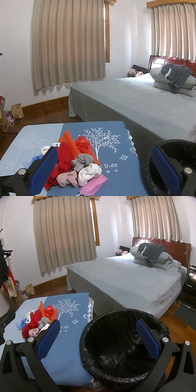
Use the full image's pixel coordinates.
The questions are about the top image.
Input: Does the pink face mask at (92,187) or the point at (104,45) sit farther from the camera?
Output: The point at (104,45)
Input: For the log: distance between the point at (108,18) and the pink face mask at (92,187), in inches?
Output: About 119.3 inches
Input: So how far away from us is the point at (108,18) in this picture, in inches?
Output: About 91.3 inches
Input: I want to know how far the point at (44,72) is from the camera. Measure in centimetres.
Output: About 190.5 centimetres
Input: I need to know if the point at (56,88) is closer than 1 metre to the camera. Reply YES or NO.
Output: NO
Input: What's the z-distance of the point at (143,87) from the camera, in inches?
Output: About 64.6 inches
